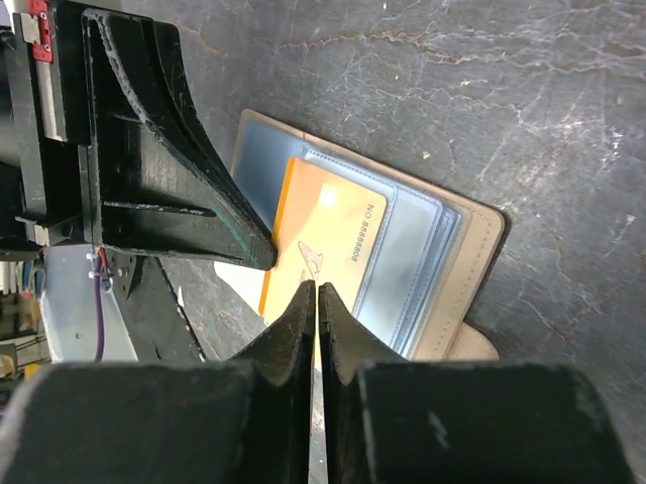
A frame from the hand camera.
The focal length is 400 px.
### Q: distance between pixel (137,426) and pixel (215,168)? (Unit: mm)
164

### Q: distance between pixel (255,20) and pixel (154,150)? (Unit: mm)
99

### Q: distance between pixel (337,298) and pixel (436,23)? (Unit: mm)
103

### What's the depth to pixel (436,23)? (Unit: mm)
139

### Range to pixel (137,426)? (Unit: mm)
31

